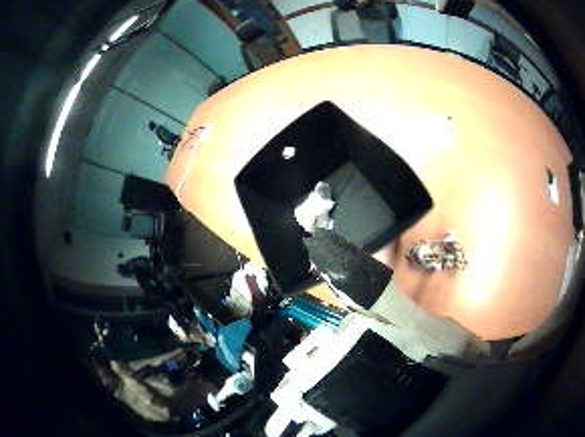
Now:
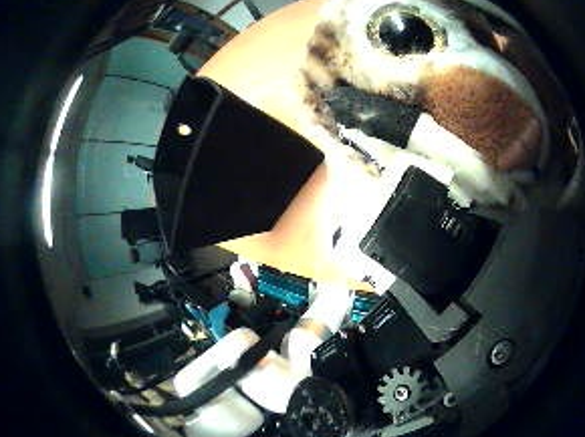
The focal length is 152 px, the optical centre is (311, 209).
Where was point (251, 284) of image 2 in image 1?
[252, 297]
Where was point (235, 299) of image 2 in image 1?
[229, 306]
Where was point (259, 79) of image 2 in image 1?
hidden
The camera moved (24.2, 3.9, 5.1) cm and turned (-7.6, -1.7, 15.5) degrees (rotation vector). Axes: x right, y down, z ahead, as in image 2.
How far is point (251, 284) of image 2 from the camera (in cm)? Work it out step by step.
In image 1: (252, 297)
Lens distortion: too large to triangulate
Depth ≈ 112.1 cm
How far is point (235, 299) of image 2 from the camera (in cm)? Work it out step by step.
In image 1: (229, 306)
Lens distortion: too large to triangulate
Depth ≈ 116.9 cm
